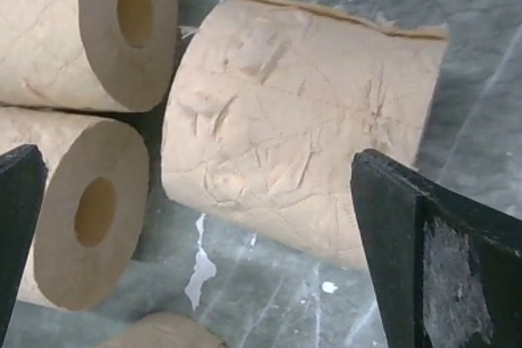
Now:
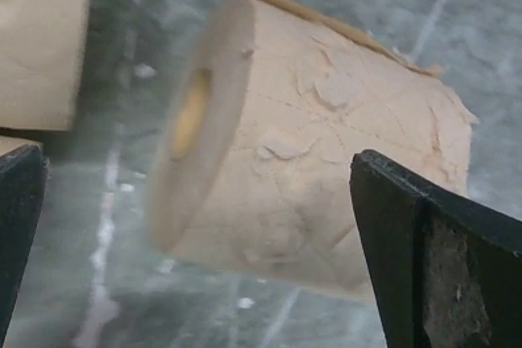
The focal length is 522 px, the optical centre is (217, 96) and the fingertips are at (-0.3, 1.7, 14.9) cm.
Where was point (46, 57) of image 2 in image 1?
[66, 53]
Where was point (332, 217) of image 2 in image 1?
[257, 165]
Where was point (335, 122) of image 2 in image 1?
[254, 84]
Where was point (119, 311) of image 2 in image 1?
[216, 271]
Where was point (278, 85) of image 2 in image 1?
[204, 58]
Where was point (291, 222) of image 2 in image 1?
[226, 169]
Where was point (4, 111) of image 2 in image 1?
[71, 93]
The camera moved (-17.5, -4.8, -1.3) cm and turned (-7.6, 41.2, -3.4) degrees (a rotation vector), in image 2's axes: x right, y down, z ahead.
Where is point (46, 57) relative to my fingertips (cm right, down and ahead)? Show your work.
Same point in image 1: (66, 53)
Lens distortion: small
Corrected for the turn = (66, 53) rotated by (7.6, -41.2, 3.4) degrees = (-608, -120)
Parallax in x = -608 - 46 = -654 px
Pixels from centre = -608 - 217 = -825 px
Depth = (focal length × move right - pixels from centre × move ahead) / parallax = (522 × (-17.5) - (-825) × (-1.3)) / (-654) = (-9135 - 1072.5) / (-654) = -10207.5 / (-654) = 15.6 cm
Right of the camera = (x - centre x) × depth / focal length = (46 - 217) × 15.6 / 522 = -5.1 cm
Down from the camera = (y - centre y) × depth / focal length = (57 - 96) × 15.6 / 522 = -1.2 cm
Offset = (right, down, depth) - fingertips = (-5.1, -1.2, 15.6) - (-0.3, 1.7, 14.9) = (-4.8, -2.9, 0.7) cm
Between the fingers? no
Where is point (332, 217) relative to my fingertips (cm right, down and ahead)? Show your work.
Same point in image 1: (257, 165)
Lens distortion: small
Corrected for the turn = (257, 165) rotated by (7.6, -41.2, 3.4) degrees = (-176, 90)
Parallax in x = -176 - 332 = -508 px
Pixels from centre = -176 - 217 = -393 px
Depth = (focal length × move right - pixels from centre × move ahead) / parallax = (522 × (-17.5) - (-393) × (-1.3)) / (-508) = (-9135 - 510.9) / (-508) = -9645.9 / (-508) = 19.0 cm
Right of the camera = (x - centre x) × depth / focal length = (332 - 217) × 19.0 / 522 = 4.2 cm
Down from the camera = (y - centre y) × depth / focal length = (217 - 96) × 19.0 / 522 = 4.4 cm
Offset = (right, down, depth) - fingertips = (4.2, 4.4, 19.0) - (-0.3, 1.7, 14.9) = (4.5, 2.7, 4.1) cm
Between the fingers? no
